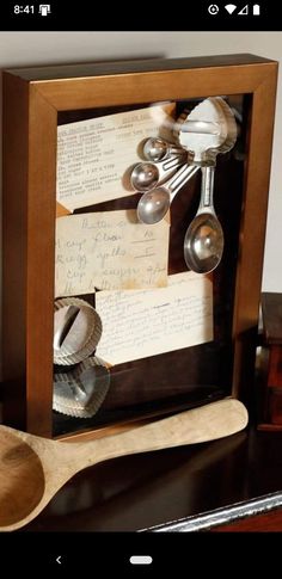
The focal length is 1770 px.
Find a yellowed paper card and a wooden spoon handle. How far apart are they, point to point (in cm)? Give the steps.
Yellowed paper card: pixel (103, 155), depth ≈ 136.8 cm
Wooden spoon handle: pixel (172, 431), depth ≈ 143.2 cm
Offset across the image ≈ 22.6 cm
Depth offset = 143.2 - 136.8 = 6.4 cm
Straight-line distance = √(offset across the image² + depth offset²) = √(22.6² + 6.4²) = 23.5 cm
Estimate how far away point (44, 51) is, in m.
1.413
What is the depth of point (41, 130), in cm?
132.0
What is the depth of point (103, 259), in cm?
140.0
